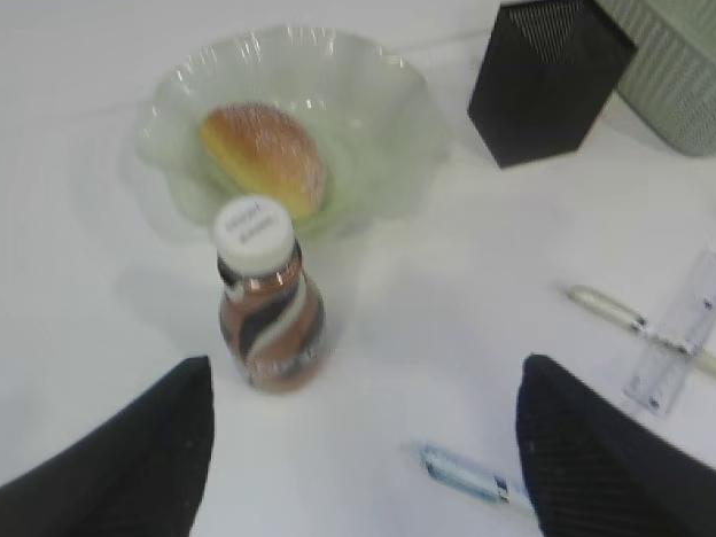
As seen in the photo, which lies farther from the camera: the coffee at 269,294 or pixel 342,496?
pixel 342,496
